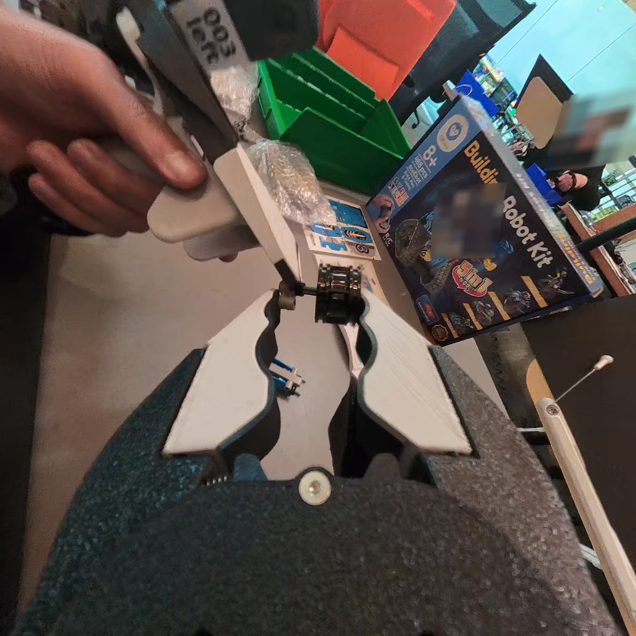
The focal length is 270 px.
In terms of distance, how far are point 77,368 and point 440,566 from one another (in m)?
0.261

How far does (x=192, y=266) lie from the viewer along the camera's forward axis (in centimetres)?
29.2

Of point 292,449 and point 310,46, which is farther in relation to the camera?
point 292,449

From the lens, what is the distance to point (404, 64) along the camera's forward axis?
1.884ft

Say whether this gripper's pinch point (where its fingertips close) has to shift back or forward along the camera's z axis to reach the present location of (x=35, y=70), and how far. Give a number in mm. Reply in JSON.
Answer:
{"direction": "back", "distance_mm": 37}

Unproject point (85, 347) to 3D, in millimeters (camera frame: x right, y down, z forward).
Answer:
(-185, 24, 212)

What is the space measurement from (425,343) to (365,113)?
2.300 ft

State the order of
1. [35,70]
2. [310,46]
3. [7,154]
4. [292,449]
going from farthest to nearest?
[292,449] → [310,46] → [7,154] → [35,70]

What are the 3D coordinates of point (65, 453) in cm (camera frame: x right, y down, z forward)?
(-17.3, 9.3, 18.3)

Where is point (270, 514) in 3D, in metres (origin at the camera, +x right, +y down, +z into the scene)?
(-0.009, 0.035, 0.048)

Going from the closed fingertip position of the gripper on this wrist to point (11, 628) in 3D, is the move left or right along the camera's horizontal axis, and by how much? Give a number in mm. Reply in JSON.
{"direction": "left", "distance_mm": 163}

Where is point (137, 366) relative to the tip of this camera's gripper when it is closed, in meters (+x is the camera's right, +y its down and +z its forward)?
(-0.152, 0.057, 0.074)

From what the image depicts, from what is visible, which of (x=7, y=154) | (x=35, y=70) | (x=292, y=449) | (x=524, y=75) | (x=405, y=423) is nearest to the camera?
(x=405, y=423)

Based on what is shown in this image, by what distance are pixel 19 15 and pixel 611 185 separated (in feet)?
16.899

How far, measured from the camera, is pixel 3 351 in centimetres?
17.5

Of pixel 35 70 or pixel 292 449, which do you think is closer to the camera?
pixel 35 70

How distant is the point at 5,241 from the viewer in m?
0.198

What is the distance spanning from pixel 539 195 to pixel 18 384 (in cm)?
57.7

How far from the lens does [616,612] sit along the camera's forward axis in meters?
1.190

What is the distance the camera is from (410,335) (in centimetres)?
9.8

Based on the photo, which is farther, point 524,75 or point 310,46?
point 524,75

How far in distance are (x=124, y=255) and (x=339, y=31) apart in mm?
546

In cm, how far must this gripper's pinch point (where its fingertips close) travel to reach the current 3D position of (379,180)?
48.7

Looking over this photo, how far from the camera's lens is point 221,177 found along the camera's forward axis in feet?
0.383

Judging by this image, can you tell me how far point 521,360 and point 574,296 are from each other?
2632mm

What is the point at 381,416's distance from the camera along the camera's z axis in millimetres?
69

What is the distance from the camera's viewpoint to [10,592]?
14.5 centimetres
